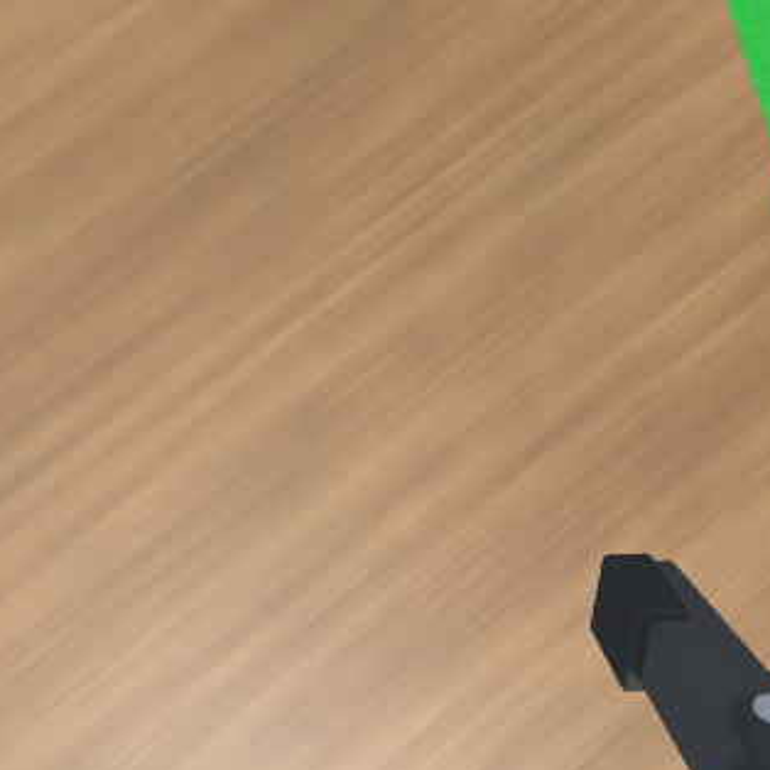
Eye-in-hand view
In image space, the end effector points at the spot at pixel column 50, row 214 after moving up.
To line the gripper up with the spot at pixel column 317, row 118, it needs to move 0.018 metres right.
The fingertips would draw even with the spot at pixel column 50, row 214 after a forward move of 0.078 metres.
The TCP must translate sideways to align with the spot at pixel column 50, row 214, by 0.035 metres left.
